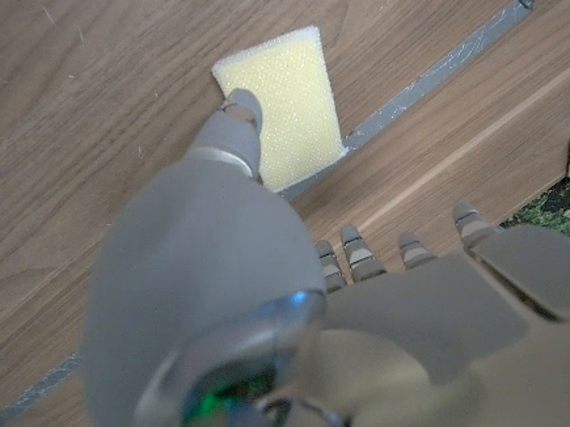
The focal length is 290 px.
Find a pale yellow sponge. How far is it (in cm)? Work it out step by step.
Pixel: (277, 68)
Opposite edges: (262, 43), (320, 169)
Size in pixels = sqrt((320 - 262)**2 + (169 - 43)**2) = 139 px
Actual size ~ 9.9 cm
Distance from the camera = focal length * actual size / size in pixels = 290 * 9.9 / 139 = 20.7 cm
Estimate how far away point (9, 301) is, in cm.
24.0
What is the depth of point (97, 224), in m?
0.231
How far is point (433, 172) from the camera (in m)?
0.329
